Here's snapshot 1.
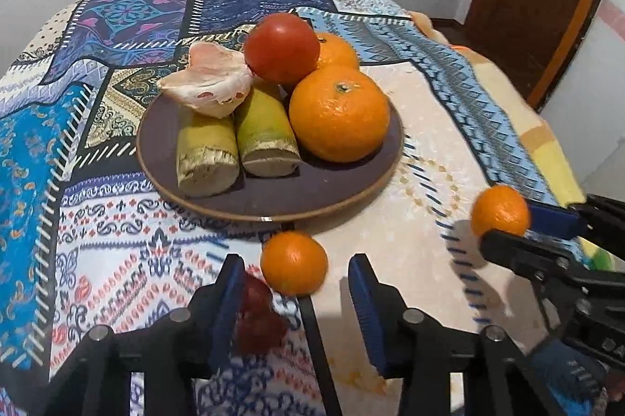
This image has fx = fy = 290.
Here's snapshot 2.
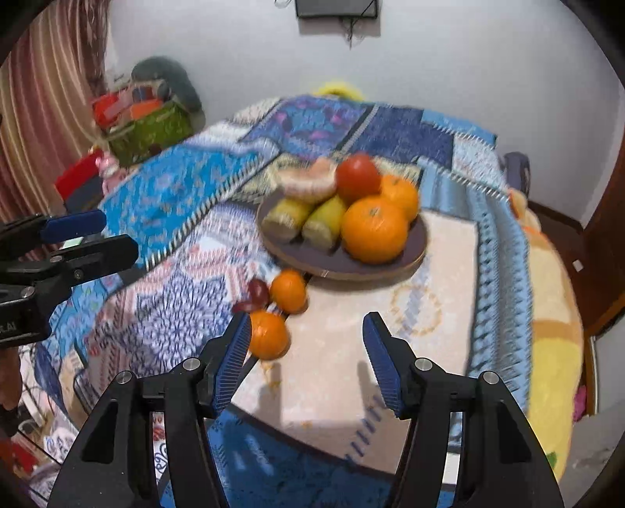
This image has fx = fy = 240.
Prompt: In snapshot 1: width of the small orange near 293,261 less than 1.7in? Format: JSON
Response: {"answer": true}

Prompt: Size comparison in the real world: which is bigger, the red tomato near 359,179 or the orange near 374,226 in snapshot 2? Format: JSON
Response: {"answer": "orange"}

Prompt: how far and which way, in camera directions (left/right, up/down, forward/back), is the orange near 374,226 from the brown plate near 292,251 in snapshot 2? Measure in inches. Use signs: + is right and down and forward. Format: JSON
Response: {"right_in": 2.8, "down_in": -0.8, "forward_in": -1.2}

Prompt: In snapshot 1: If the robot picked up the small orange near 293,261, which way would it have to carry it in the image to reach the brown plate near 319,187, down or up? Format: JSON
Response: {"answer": "up"}

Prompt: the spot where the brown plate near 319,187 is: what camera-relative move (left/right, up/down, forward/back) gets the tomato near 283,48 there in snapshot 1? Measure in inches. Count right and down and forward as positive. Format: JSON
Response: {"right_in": 0.8, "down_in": 3.3, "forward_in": 0.5}

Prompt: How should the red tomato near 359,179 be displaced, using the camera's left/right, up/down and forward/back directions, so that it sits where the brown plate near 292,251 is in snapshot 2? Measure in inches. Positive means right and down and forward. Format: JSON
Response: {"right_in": -2.5, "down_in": 2.7, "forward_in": 0.5}

